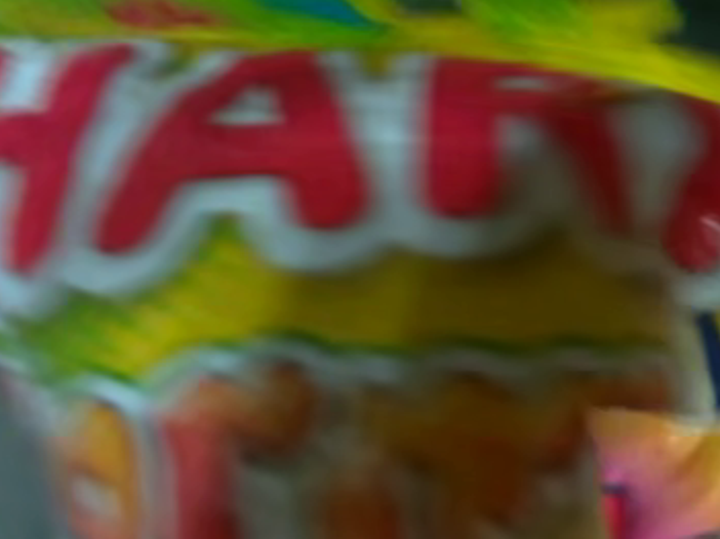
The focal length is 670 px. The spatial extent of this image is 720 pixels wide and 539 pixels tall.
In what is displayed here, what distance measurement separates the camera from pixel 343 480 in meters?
0.054

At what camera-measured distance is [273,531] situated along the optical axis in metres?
0.056

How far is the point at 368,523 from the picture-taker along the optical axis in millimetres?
53

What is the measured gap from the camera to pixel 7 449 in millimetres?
103

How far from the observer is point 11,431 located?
102 millimetres
